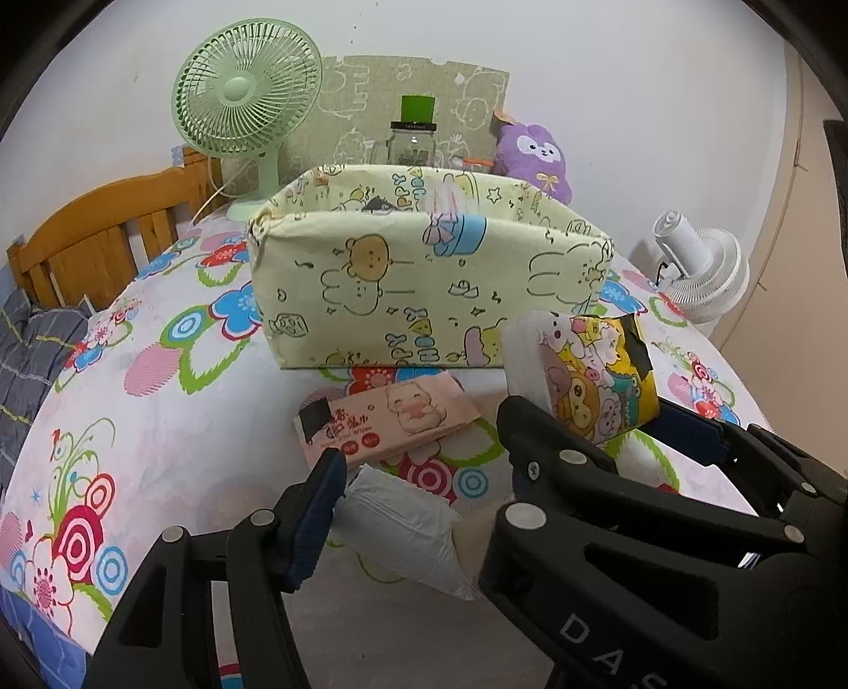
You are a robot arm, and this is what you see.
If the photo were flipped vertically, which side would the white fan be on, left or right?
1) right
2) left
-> 1
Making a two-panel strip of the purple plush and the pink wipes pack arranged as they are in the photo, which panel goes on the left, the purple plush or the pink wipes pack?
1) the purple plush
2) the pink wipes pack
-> 2
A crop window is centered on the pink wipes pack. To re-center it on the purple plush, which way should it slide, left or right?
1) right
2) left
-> 1
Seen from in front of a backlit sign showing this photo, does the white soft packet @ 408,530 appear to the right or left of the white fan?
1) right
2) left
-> 2
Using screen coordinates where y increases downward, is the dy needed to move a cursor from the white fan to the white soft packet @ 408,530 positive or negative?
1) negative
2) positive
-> 2
